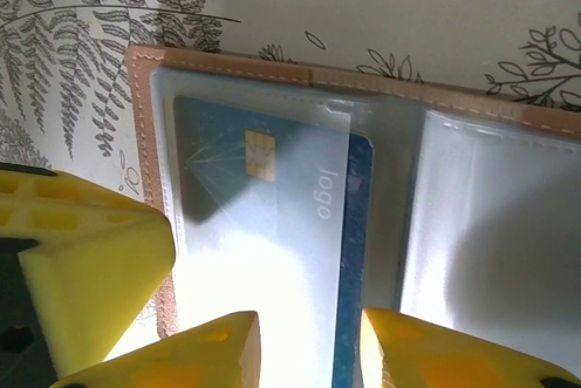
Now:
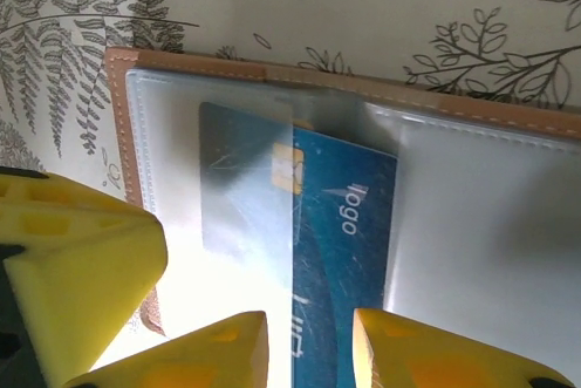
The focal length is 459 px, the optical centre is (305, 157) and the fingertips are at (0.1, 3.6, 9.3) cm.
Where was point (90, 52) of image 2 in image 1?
[111, 46]
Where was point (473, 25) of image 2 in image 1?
[576, 30]
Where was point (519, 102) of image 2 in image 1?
out of view
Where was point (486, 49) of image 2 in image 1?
out of view
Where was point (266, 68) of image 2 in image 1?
[313, 71]
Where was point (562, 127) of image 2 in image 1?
out of view
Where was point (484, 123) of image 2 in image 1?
[576, 138]
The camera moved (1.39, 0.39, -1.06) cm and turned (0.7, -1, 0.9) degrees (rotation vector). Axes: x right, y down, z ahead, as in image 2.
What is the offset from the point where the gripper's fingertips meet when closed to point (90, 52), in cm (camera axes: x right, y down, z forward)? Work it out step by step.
Same point in image 1: (111, 46)
Lens distortion: small
Corrected for the turn = (111, 46) rotated by (-0.7, 1, -0.9) degrees = (119, 56)
Disparity in x = 119 − 90 = 29 px
Pixels from centre = 119 − 305 = -186 px
Depth = (focal length × move right − pixels from centre × move ahead) ÷ disparity = (459 × 1.39 − (-186) × (-1.06)) ÷ 29 = (638.01 − 197.16) ÷ 29 = 440.85 ÷ 29 = 15.2 cm
Right of the camera = (x − centre x) × depth ÷ focal length = (90 − 305) × 15.2 ÷ 459 = -7.1 cm
Down from the camera = (y − centre y) × depth ÷ focal length = (52 − 157) × 15.2 ÷ 459 = -3.5 cm
Offset = (right, down, depth) − fingertips = (-7.1, -3.5, 15.2) − (0.1, 3.6, 9.3) = (-7.2, -7.1, 5.9) cm
Is that point where the fingertips would close? no
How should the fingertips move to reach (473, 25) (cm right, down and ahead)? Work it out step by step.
Same point in image 1: (576, 30)
Lens distortion: small
Corrected for the turn = (576, 30) rotated by (-0.7, 1, -0.9) degrees = (584, 30)
Disparity in x = 584 − 473 = 111 px
Pixels from centre = 584 − 305 = 279 px
Depth = (focal length × move right − pixels from centre × move ahead) ÷ disparity = (459 × 1.39 − 279 × (-1.06)) ÷ 111 = (638.01 − (-295.74)) ÷ 111 = 933.75 ÷ 111 = 8.4 cm
Right of the camera = (x − centre x) × depth ÷ focal length = (473 − 305) × 8.4 ÷ 459 = 3.1 cm
Down from the camera = (y − centre y) × depth ÷ focal length = (25 − 157) × 8.4 ÷ 459 = -2.4 cm
Offset = (right, down, depth) − fingertips = (3.1, -2.4, 8.4) − (0.1, 3.6, 9.3) = (3.0, -6.0, -0.9) cm
Is that point where the fingertips would close? no
